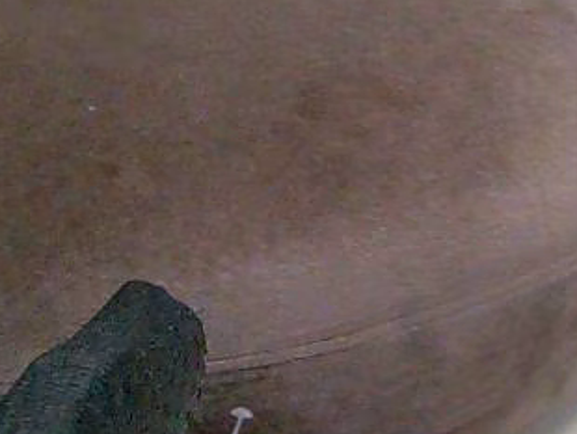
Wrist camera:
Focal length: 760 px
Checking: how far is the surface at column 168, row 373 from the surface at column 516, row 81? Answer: around 31.2 centimetres
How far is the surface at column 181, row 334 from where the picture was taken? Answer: around 9.9 centimetres
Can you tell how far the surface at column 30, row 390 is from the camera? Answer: around 7.5 centimetres
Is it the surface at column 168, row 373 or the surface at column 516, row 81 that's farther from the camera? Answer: the surface at column 516, row 81
